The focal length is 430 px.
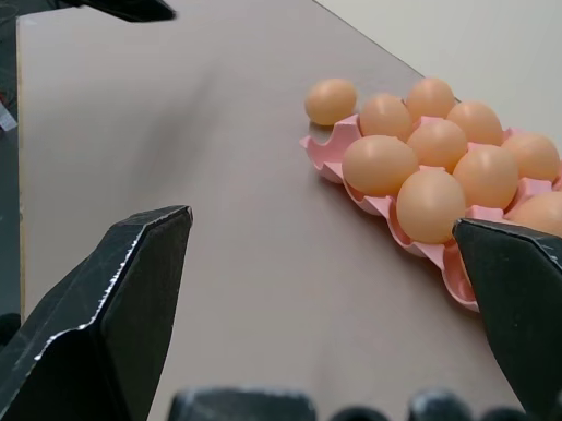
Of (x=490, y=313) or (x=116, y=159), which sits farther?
(x=116, y=159)

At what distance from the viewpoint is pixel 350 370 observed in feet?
0.728

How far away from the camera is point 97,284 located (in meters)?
0.063

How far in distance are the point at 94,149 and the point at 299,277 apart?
22.7 centimetres

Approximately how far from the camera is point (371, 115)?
0.326 m

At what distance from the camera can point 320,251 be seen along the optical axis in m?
0.281

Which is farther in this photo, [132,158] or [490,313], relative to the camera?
[132,158]

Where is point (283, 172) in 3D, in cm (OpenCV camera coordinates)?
(0.2, -3.0, 33.9)

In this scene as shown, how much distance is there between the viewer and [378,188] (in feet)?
0.879

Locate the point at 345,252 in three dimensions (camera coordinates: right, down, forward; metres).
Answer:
(0.042, 0.027, 0.280)

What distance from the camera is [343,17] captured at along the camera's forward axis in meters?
0.561

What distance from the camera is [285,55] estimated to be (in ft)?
1.620

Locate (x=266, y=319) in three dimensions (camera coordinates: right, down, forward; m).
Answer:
(-0.008, 0.062, 0.247)

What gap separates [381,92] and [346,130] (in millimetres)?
116

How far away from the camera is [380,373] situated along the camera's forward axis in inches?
8.66

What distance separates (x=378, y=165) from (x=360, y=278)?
7.1cm

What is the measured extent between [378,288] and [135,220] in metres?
0.202

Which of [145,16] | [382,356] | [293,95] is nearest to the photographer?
[382,356]

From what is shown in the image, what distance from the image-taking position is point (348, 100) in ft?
1.197

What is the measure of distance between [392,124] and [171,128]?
19.8cm

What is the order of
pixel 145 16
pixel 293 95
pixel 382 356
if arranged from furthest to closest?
pixel 293 95, pixel 145 16, pixel 382 356

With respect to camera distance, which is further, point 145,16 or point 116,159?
point 116,159

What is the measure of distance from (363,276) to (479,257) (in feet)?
0.579
